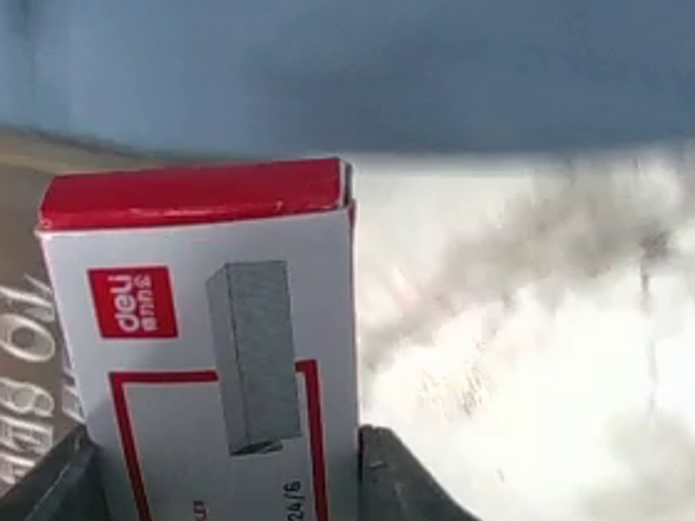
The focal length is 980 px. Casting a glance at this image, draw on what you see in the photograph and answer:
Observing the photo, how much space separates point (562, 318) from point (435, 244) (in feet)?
0.112

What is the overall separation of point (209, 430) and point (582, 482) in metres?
0.145

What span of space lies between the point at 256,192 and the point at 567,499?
165 millimetres

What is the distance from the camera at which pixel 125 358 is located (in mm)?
121

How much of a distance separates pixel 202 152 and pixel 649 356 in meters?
0.115

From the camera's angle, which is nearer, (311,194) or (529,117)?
(311,194)

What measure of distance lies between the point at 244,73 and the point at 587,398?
12.1cm

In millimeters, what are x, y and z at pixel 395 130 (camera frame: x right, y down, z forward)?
(7, -20, 156)

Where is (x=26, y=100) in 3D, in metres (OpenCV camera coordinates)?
(-0.062, -0.031, 0.186)

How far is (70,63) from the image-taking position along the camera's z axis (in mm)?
179

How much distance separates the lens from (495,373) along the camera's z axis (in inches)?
9.27

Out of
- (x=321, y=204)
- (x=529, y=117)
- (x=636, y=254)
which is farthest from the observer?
(x=636, y=254)

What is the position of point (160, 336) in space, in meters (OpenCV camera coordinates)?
(-0.023, 0.009, 0.119)

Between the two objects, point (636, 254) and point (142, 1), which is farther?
point (636, 254)

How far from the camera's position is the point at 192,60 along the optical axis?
0.552 feet

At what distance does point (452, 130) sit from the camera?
15.1cm

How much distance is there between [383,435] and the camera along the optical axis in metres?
0.137

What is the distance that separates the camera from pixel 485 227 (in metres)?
0.221

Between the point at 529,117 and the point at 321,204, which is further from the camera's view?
the point at 529,117

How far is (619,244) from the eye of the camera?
0.715ft

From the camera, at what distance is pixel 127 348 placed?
4.72 inches

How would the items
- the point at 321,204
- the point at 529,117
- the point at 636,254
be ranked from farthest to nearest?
the point at 636,254 > the point at 529,117 > the point at 321,204
